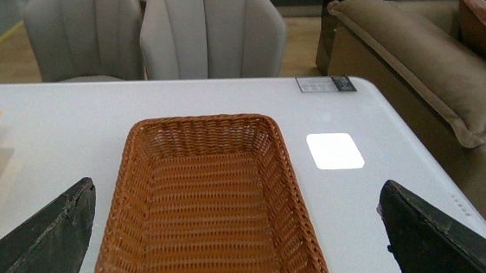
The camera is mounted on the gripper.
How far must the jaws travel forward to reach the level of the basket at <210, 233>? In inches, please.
9.4
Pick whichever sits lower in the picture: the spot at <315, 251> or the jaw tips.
the spot at <315, 251>
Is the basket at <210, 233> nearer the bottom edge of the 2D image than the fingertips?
yes
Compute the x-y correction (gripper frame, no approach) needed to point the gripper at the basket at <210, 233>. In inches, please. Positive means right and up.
-0.3, -11.8
